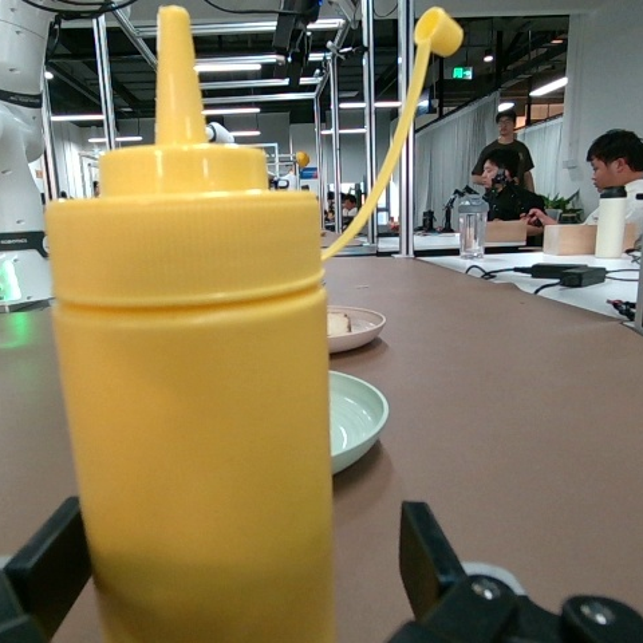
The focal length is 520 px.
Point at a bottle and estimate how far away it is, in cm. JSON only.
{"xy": [190, 311], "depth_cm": 9.8}
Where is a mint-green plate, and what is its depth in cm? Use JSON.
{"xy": [359, 407], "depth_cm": 38.6}
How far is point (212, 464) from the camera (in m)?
0.106
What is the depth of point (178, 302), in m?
0.096
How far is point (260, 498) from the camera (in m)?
0.112
